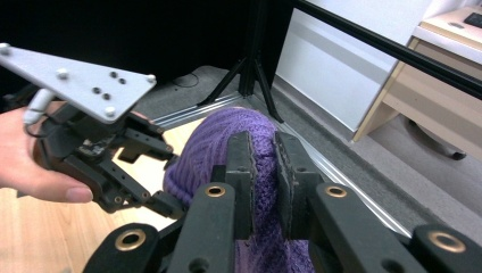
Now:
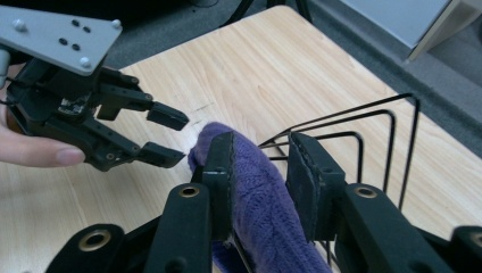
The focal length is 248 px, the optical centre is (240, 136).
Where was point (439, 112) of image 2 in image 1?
[379, 185]
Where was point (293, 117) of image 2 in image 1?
hidden
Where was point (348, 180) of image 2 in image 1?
hidden
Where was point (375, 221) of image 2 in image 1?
on the gripper
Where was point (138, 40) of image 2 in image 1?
hidden
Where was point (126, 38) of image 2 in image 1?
hidden
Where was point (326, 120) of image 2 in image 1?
hidden
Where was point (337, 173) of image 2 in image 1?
on the gripper
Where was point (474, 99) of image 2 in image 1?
[405, 175]
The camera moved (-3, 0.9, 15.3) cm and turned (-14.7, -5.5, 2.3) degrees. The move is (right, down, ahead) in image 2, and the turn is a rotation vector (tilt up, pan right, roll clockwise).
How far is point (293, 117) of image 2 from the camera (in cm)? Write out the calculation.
In image 1: hidden, so can't triangulate
Estimated depth ≈ 37.3 cm
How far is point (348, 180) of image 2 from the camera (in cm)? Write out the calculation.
In image 1: hidden, so can't triangulate
Estimated depth ≈ 32.3 cm
